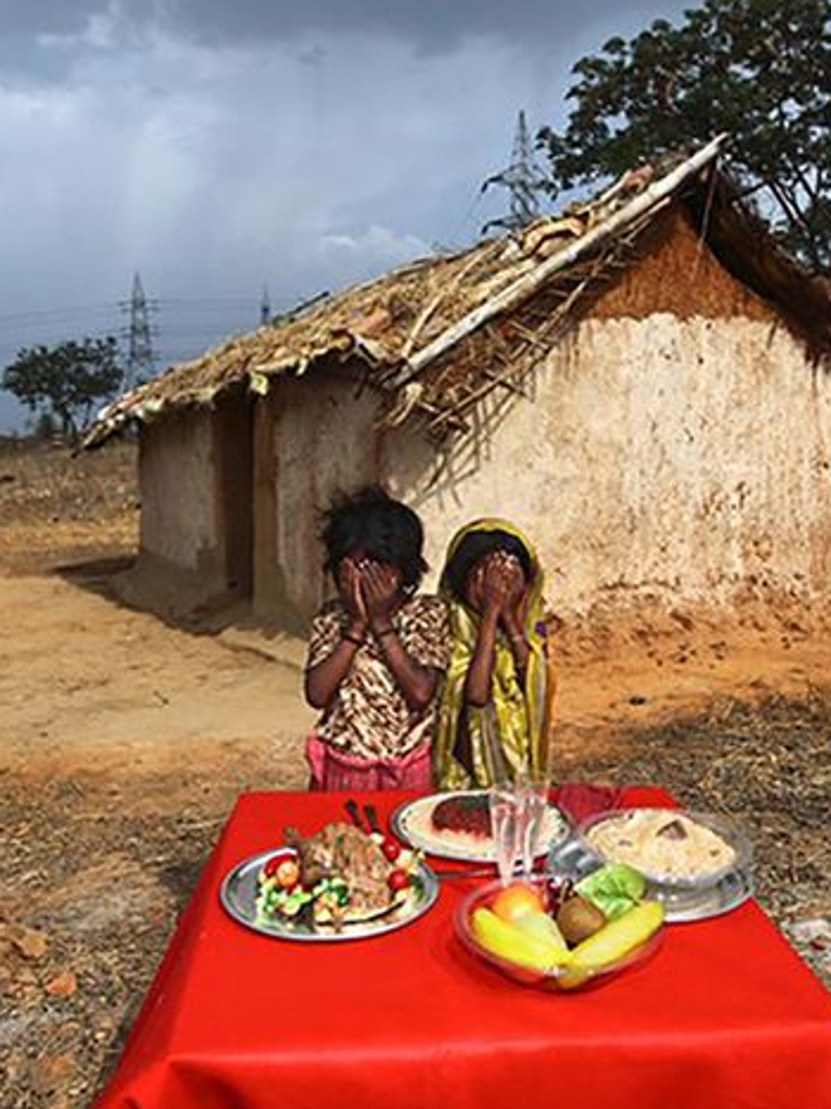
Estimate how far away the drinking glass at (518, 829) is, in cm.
222.7
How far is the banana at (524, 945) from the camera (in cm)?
188.2
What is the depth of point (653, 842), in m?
2.332
